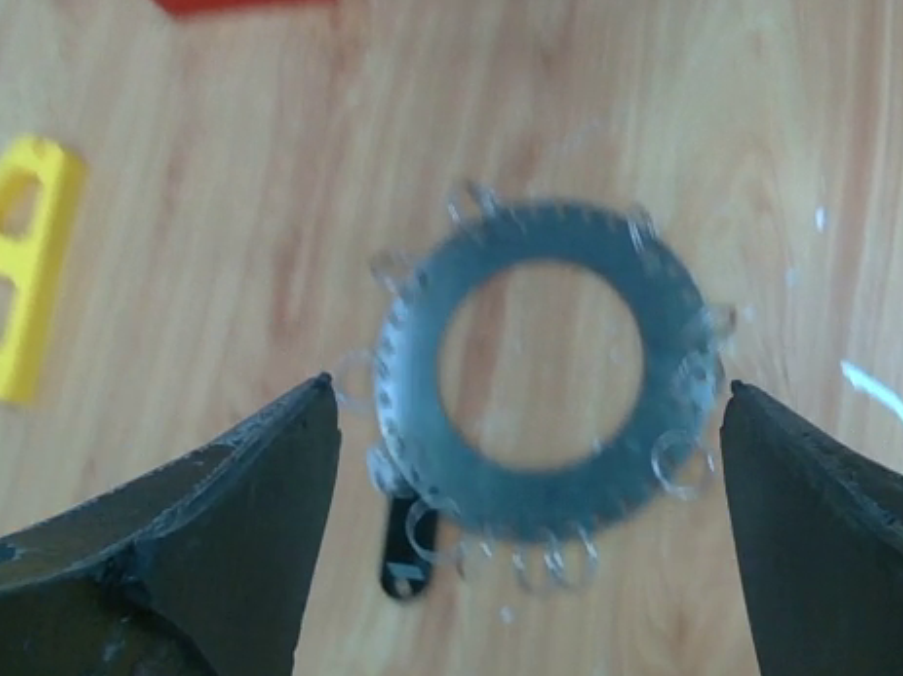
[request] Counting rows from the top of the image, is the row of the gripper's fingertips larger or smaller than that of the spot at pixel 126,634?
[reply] smaller
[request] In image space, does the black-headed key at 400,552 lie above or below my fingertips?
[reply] below
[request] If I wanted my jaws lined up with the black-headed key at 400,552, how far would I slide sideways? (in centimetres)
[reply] 5.3 cm left
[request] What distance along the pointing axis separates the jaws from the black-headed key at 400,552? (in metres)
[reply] 0.053 m
